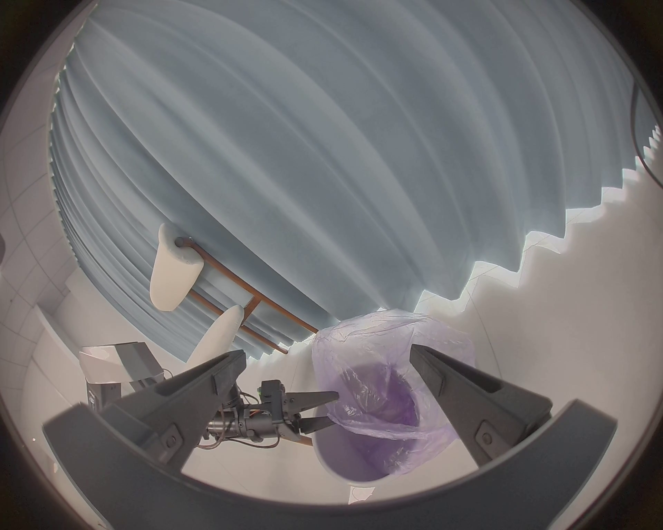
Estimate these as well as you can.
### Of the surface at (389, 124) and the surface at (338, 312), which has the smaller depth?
The surface at (389, 124).

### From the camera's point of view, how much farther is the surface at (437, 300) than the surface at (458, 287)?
~108 mm.

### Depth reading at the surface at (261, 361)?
~977 mm.

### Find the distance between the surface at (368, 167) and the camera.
~288 mm.

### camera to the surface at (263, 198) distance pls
~442 mm.

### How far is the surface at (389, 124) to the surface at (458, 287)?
~423 mm.

